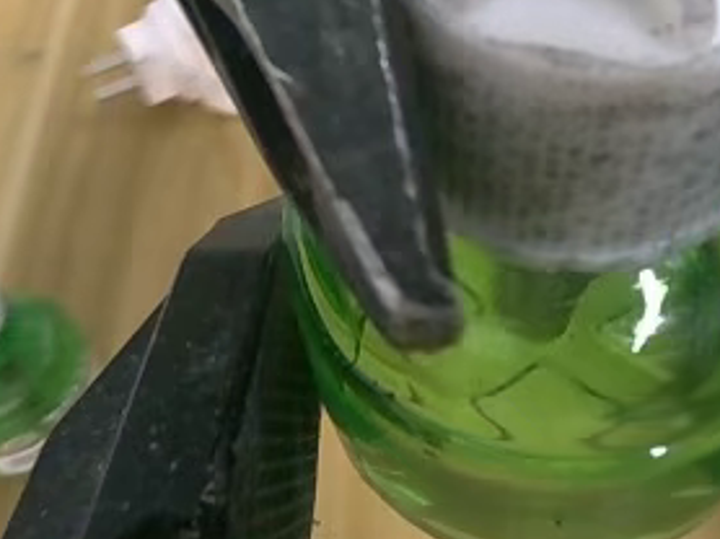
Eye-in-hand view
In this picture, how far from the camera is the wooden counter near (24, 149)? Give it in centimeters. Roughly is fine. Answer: From where the picture was taken, the wooden counter near (24, 149) is about 37 centimeters away.
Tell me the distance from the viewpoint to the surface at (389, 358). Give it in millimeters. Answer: The surface at (389, 358) lies at roughly 70 millimeters from the camera.
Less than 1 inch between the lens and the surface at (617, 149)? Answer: No.
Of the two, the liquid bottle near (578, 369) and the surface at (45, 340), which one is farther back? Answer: For the liquid bottle near (578, 369) versus the surface at (45, 340), the deeper object is the surface at (45, 340).
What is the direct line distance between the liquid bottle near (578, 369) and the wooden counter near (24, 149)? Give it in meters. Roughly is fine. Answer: Going straight from the liquid bottle near (578, 369) to the wooden counter near (24, 149) covers 0.34 meters.
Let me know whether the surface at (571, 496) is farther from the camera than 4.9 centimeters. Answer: Yes.
